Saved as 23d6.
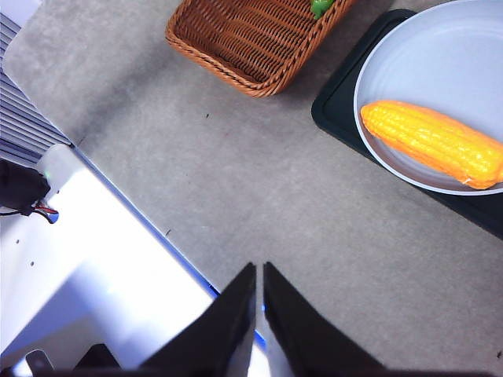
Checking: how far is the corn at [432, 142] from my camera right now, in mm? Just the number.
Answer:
311
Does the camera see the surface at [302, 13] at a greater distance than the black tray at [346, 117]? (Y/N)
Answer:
Y.
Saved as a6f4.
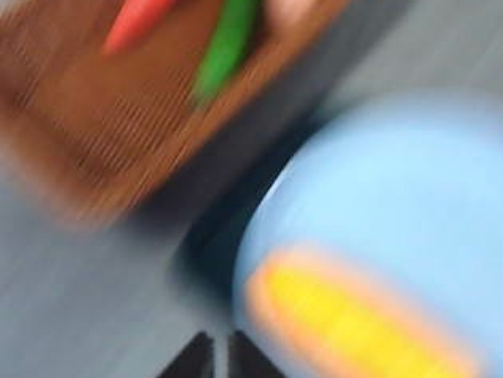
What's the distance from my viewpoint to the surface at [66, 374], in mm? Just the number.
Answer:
433
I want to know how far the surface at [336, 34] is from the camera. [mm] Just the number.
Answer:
576
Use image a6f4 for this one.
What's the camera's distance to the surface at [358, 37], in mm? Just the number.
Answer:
572
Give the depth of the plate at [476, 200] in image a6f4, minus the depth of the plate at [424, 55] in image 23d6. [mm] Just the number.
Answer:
96
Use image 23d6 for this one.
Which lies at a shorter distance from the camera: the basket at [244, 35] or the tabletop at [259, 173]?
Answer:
tabletop
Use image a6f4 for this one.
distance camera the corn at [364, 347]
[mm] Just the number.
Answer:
381
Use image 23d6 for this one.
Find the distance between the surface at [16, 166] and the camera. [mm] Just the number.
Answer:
494
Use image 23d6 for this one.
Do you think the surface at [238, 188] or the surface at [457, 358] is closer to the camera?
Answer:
surface at [457, 358]
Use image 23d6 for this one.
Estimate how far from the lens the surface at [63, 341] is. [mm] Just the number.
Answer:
437
